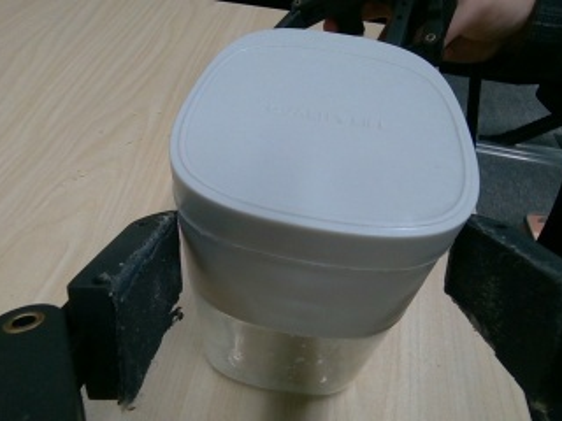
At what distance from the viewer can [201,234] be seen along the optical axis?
0.257ft

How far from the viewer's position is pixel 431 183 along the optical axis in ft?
0.252

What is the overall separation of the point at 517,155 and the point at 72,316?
1.556m

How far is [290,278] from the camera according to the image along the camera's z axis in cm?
7.9

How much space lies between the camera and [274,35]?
0.434 feet

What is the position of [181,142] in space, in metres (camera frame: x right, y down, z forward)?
(-0.020, -0.014, 0.078)

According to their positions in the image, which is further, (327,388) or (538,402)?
(327,388)

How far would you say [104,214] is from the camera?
218mm

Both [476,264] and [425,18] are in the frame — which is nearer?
[476,264]

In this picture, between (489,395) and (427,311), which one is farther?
(427,311)

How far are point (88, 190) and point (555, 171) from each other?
1.512m

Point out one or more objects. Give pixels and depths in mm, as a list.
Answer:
- white-lidded container (322, 176): 75 mm

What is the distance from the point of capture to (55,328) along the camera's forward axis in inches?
2.38

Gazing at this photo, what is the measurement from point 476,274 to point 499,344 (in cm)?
1.5

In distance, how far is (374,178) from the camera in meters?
0.076

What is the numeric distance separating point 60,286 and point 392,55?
182mm

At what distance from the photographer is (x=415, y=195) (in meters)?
0.074

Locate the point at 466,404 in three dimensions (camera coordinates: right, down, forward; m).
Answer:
(0.081, 0.085, 0.165)
